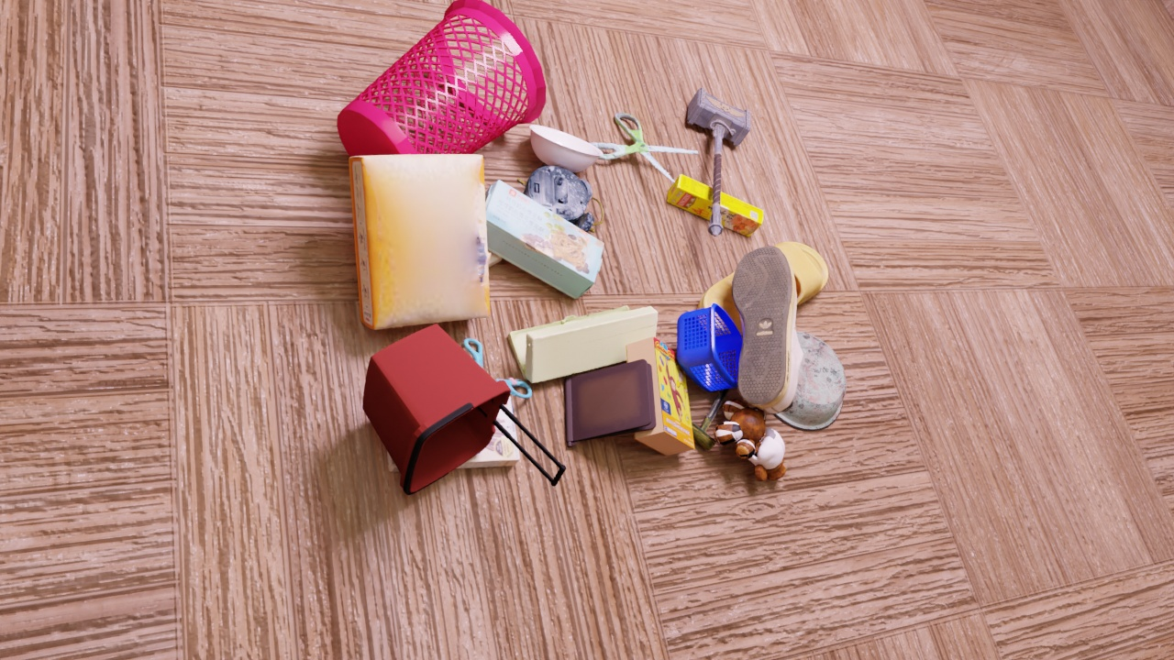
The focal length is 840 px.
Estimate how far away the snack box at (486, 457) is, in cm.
96.9
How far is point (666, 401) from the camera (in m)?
1.046
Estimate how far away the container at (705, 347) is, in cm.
112.0
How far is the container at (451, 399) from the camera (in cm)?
87.6
